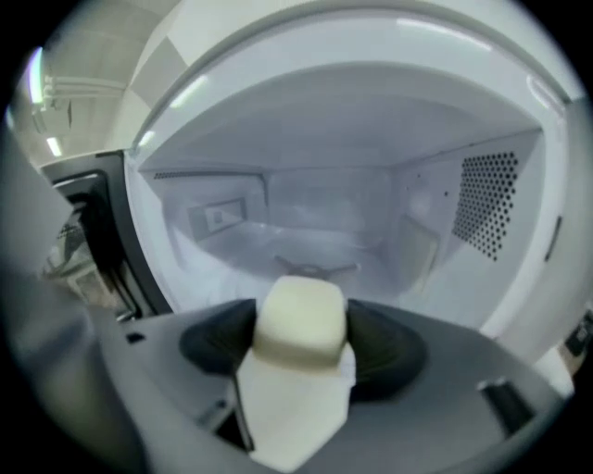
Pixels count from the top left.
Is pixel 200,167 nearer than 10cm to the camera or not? nope
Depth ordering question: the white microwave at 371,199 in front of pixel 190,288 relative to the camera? nope
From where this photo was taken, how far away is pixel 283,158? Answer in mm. 228mm
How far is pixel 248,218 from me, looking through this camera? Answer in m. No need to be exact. 0.31m
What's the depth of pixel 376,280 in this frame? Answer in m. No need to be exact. 0.20m
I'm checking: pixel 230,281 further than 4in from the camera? yep
